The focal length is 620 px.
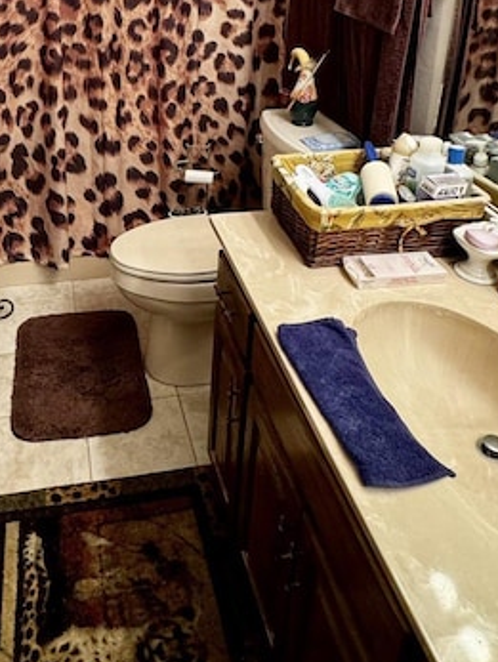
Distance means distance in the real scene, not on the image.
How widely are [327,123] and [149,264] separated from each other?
74 centimetres

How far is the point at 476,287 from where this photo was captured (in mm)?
1334

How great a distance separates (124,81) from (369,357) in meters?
1.46

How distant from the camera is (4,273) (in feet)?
8.32

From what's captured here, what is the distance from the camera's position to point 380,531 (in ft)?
2.97

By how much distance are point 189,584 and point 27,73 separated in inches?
65.4

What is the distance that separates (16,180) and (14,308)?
53 cm

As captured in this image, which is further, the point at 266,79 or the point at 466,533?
the point at 266,79

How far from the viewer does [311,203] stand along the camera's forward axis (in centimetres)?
131

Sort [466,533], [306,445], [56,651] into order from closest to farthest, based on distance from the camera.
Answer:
[466,533] < [306,445] < [56,651]

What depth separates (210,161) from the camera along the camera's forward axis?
2.44 metres

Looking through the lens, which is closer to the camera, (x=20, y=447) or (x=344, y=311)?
(x=344, y=311)

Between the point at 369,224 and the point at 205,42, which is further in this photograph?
the point at 205,42

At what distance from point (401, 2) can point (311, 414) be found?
103 cm

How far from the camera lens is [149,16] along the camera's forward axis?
201cm

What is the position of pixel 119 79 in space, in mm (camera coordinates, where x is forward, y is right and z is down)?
(2122, -479, -937)

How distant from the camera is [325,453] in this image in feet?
3.30

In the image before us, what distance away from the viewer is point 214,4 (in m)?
2.06

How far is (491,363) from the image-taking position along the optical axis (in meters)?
1.24

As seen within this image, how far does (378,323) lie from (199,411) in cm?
101

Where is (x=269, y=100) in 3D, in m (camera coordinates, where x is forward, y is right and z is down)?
(2.36, 0.09, -0.93)

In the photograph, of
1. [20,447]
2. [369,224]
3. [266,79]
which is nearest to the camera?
[369,224]

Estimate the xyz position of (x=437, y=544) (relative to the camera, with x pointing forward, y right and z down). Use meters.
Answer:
(0.90, 0.21, 0.23)
